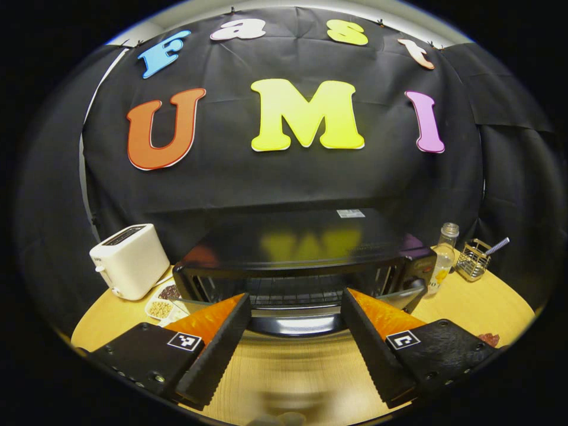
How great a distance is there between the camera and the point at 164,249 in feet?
1.766

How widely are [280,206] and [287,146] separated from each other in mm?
193

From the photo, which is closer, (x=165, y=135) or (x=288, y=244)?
(x=288, y=244)

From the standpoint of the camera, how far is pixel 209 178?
1.669 feet

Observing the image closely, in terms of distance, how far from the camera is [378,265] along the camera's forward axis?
0.169m

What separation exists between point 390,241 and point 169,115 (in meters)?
0.697

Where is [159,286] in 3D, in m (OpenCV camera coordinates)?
(-0.333, 0.214, 0.382)

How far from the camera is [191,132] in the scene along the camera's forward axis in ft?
1.565

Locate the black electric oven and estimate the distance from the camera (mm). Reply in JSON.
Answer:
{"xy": [299, 260], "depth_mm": 186}

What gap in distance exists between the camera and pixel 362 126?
487mm

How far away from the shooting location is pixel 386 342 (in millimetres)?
59

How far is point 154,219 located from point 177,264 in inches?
17.45

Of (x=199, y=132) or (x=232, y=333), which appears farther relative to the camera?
(x=199, y=132)

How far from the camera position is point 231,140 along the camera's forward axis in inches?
19.34

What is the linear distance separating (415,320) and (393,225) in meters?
0.207

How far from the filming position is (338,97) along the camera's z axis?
46.7cm

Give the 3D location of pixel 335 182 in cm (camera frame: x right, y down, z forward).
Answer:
(14.6, -10.0, 52.1)

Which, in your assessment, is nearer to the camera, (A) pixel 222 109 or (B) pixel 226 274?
(B) pixel 226 274
